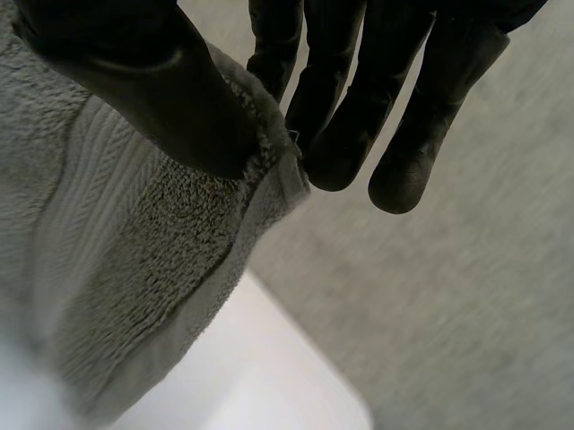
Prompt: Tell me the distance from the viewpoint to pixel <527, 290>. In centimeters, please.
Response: 60.7cm

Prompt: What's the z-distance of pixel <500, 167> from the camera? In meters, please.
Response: 0.603m

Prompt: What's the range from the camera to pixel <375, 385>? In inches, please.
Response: 27.9in

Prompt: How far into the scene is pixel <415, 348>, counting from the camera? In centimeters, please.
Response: 67.7cm

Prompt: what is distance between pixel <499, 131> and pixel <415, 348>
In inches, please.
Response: 16.7in

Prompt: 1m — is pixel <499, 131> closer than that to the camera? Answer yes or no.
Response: Yes

